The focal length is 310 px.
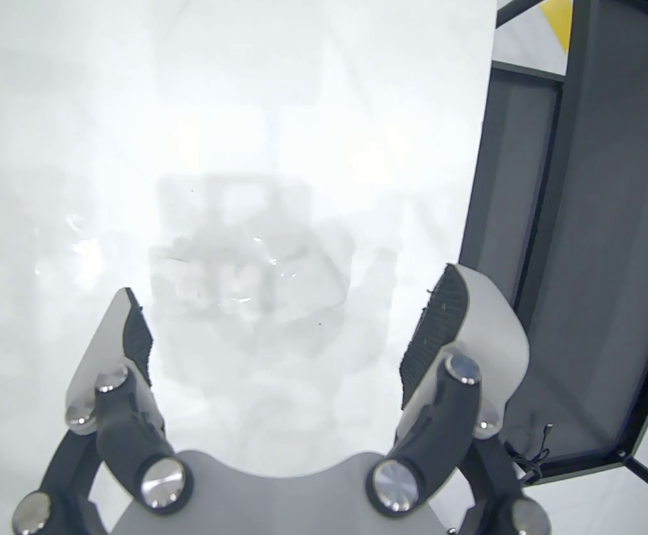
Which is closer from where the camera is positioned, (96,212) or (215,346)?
(96,212)

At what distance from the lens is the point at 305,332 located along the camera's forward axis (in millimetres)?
160

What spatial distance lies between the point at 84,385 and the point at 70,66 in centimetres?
11.6

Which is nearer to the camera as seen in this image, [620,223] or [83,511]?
[83,511]

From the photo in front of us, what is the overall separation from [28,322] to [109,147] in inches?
3.54

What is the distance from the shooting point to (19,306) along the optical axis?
0.119m

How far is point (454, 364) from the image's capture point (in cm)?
8.0

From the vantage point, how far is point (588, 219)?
0.456 metres

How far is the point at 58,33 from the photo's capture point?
9.7cm

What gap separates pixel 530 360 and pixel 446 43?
51.0 centimetres

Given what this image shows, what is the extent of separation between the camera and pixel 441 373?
0.260ft

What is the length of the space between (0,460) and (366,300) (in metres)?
0.220

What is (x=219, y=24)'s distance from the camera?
0.111 meters

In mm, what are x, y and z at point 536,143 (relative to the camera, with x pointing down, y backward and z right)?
(-322, -816, 551)

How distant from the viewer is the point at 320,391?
0.174 m

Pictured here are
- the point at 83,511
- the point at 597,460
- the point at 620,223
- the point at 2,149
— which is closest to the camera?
the point at 83,511

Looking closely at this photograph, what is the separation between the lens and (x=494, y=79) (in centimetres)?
74.8

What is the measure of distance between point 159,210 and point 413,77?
0.415ft

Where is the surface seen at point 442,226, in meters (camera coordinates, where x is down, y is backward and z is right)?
(-0.021, -0.163, 0.060)

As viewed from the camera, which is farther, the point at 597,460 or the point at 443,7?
the point at 597,460

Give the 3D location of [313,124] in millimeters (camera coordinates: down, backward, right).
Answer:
(-61, -131, -5)

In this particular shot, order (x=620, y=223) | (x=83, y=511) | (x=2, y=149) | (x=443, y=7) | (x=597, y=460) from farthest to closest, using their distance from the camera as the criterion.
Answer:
(x=597, y=460) → (x=620, y=223) → (x=443, y=7) → (x=2, y=149) → (x=83, y=511)
